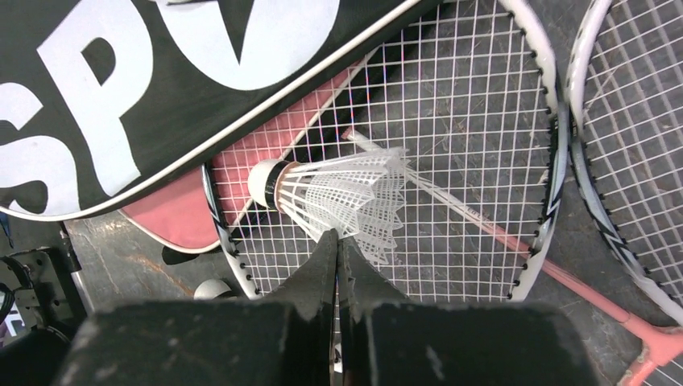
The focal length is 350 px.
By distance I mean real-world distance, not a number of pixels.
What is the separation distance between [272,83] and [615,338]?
238mm

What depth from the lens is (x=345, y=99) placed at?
7.27 inches

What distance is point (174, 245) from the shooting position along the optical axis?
23.2 centimetres

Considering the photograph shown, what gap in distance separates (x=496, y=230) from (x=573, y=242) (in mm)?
43

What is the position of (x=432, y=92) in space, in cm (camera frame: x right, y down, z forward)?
(5.0, -5.5, 18.8)

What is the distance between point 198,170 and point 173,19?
0.08 meters

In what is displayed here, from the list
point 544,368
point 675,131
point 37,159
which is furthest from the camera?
point 37,159

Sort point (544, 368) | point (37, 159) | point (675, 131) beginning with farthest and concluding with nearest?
1. point (37, 159)
2. point (675, 131)
3. point (544, 368)

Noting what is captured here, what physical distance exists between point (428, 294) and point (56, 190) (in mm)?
237

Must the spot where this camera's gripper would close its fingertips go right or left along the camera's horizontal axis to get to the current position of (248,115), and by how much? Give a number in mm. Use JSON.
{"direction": "left", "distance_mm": 44}

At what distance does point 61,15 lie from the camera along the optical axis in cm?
19.4

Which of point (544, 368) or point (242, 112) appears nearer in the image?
point (544, 368)

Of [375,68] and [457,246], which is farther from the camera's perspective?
[457,246]

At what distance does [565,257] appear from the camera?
194 mm

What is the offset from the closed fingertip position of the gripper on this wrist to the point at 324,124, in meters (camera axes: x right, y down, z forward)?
(-0.007, -0.055, 0.041)

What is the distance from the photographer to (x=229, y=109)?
17.5 centimetres

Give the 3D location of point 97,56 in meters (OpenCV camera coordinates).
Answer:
(-0.135, -0.077, 0.192)

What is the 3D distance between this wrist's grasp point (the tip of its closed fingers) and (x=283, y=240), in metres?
0.08

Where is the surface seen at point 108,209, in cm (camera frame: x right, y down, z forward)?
(-14.1, 0.9, 21.0)

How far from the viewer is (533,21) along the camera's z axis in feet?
0.51

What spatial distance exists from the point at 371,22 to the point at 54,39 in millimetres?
185

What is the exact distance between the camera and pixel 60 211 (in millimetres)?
211

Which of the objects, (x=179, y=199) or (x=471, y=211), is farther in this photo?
(x=179, y=199)

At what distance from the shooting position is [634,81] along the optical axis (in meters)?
0.16

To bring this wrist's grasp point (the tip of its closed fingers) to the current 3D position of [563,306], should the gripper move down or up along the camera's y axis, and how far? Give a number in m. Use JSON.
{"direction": "down", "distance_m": 0.050}

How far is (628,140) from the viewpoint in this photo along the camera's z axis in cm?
17.1

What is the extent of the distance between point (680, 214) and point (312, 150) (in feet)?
0.63
